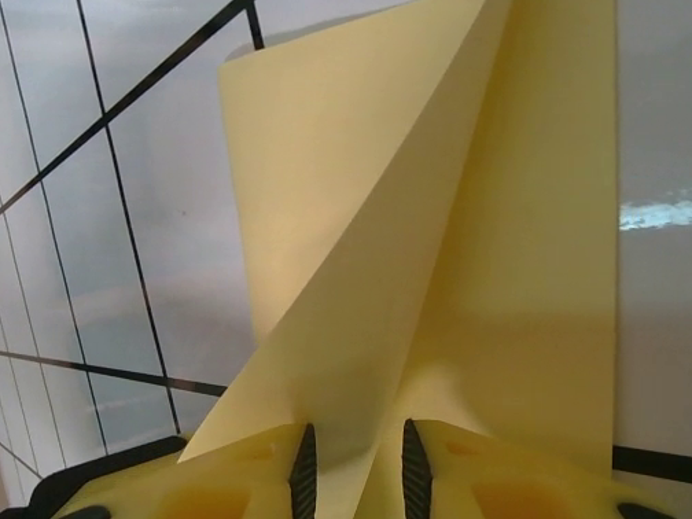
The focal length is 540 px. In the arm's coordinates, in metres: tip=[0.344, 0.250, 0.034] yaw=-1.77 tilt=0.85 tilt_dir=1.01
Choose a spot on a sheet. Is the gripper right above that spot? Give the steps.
Sheet: at (390, 231)
Where the gripper would land: (390, 434)
Offset right in the picture ≈ -0.003 m
Offset up in the picture ≈ 0.036 m
Picture right, in the arm's axes = (cos(yaw), sin(yaw)) = (cos(-1.77), sin(-1.77)) = (-0.198, -0.980)
Picture up, in the arm's axes = (-sin(yaw), cos(yaw)) = (0.980, -0.198)
Move = offset right * picture right + offset up * picture up = -0.003 * (-0.198, -0.980) + 0.036 * (0.980, -0.198) = (0.036, -0.004) m
Target = tip + move = (0.344, 0.250) + (0.036, -0.004) = (0.380, 0.246) m
Length of the move = sqrt(0.036^2 + (-0.004)^2) = 0.036 m
Lined up (within 0.02 m)? 0.036 >= 0.02, so no
